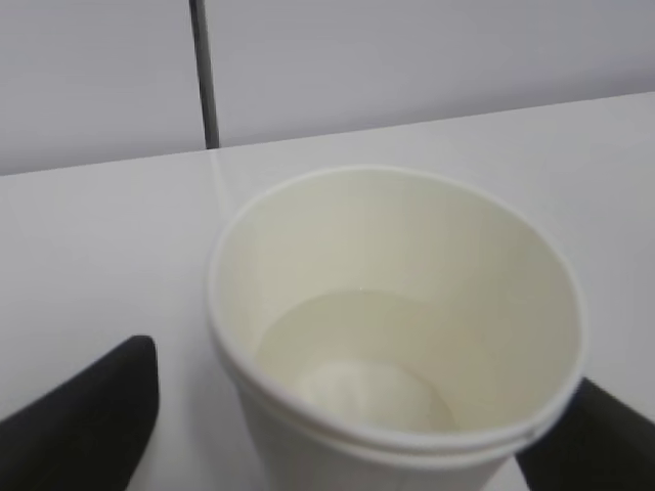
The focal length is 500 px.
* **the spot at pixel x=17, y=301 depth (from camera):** 19.6 cm.
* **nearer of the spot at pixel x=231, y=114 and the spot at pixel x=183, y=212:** The spot at pixel x=183, y=212.
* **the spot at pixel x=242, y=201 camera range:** 25.9 cm.
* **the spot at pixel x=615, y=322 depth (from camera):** 20.2 cm.
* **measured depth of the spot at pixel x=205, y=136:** 30.9 cm.
